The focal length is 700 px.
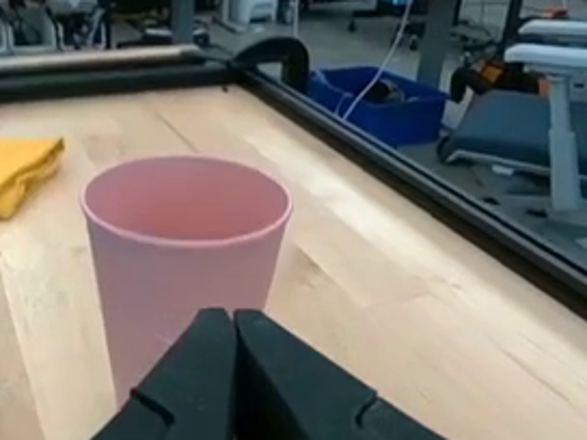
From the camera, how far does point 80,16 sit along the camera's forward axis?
2.286m

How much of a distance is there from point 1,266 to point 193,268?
0.714 feet

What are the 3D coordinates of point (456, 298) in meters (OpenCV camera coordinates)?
(0.092, 0.046, 0.433)

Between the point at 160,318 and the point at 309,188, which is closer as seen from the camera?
the point at 160,318

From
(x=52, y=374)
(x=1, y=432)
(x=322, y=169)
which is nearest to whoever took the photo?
(x=1, y=432)

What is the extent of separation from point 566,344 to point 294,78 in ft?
1.613

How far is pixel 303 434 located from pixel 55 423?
0.264 m

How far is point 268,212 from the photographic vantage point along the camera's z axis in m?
0.283

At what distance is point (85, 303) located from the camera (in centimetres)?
38.1

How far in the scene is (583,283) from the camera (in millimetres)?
433

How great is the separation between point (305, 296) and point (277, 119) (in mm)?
313

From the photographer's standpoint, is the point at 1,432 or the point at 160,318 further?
the point at 1,432

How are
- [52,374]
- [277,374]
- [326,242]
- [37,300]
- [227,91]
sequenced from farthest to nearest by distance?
[227,91] > [326,242] > [37,300] > [52,374] > [277,374]

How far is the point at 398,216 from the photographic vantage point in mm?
524

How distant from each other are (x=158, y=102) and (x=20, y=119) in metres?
0.146

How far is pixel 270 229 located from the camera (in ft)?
0.829

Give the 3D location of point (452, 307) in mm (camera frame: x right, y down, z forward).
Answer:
(88, 50, 423)

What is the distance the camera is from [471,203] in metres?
0.512

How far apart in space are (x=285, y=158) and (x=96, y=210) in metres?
0.344

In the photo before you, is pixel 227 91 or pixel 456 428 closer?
pixel 456 428

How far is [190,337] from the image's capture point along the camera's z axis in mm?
90

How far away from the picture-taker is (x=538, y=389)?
1.200ft

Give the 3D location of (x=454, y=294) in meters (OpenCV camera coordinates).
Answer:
(0.091, 0.044, 0.435)
